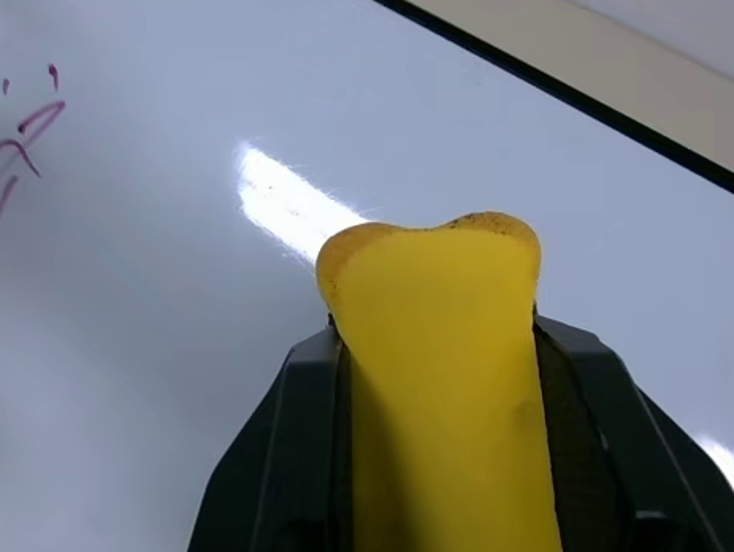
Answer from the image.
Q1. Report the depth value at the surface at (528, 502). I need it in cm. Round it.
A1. Looking through the camera, the surface at (528, 502) is about 8 cm away.

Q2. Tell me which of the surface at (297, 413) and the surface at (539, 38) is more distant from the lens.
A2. Of the surface at (297, 413) and the surface at (539, 38), the one farther from the camera is the surface at (539, 38).

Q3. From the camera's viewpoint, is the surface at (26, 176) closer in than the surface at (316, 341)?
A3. nope

